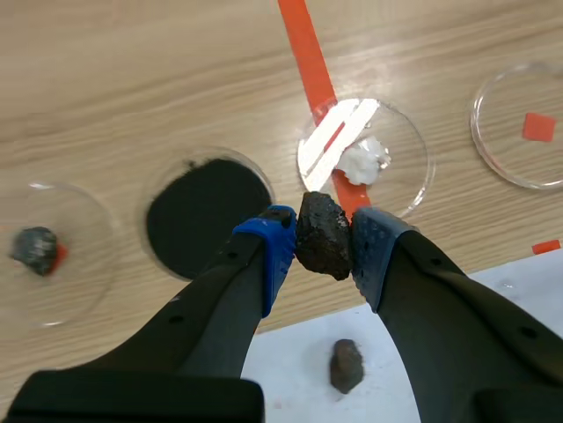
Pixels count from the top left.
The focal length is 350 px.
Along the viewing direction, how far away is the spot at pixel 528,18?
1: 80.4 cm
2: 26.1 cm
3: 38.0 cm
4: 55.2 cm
2: 26.1 cm
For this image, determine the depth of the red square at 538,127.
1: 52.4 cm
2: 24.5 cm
2: 24.5 cm
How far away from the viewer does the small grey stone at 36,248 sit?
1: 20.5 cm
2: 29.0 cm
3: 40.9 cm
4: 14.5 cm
1: 20.5 cm
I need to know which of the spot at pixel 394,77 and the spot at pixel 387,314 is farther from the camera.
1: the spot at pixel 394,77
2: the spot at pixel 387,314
1: the spot at pixel 394,77
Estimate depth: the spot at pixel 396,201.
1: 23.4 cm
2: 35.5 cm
1: 23.4 cm
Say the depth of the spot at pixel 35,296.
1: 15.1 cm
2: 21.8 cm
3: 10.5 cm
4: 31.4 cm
2: 21.8 cm
